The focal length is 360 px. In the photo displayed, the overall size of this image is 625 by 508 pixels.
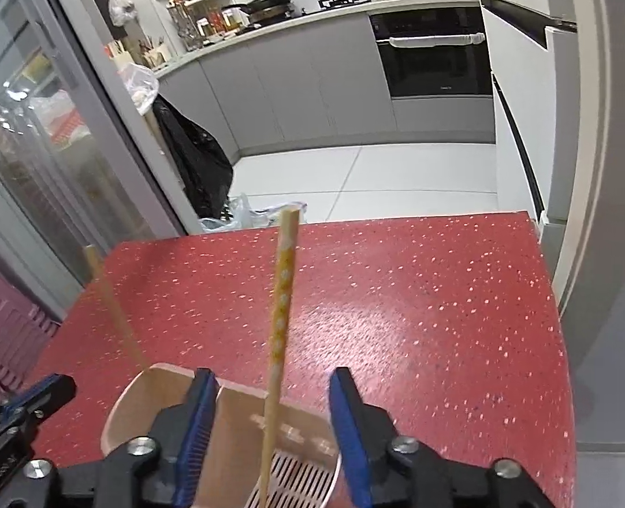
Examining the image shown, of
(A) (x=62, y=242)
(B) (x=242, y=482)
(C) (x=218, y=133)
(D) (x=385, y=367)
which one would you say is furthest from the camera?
(C) (x=218, y=133)

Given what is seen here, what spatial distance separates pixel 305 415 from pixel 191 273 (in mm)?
396

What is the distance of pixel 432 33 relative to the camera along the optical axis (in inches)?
54.20

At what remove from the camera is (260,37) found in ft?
5.413

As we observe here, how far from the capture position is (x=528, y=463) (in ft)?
0.694

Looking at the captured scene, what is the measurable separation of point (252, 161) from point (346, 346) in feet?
6.578

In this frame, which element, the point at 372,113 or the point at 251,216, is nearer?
the point at 251,216

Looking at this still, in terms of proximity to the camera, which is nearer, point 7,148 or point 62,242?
point 7,148

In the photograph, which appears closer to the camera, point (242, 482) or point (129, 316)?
point (242, 482)

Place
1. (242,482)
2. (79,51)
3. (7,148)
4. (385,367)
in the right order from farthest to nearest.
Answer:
(7,148), (79,51), (385,367), (242,482)

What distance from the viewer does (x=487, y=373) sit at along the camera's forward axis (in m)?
0.286

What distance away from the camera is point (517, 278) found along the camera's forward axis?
35.3 centimetres

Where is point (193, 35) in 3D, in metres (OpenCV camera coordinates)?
(-0.735, -1.490, 1.963)

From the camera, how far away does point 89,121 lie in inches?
18.99

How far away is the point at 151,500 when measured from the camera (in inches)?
2.26

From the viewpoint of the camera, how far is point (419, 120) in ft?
5.621

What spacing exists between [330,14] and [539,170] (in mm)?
1446

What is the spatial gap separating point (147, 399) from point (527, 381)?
1.044 ft

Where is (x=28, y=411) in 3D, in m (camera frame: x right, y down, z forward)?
(-0.167, 0.090, 0.145)

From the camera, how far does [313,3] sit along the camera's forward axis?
1.644 meters

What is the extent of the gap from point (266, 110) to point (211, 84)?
0.391m

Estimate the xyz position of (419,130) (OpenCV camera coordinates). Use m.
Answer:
(0.575, -0.658, 1.760)

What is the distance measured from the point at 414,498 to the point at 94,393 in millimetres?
469
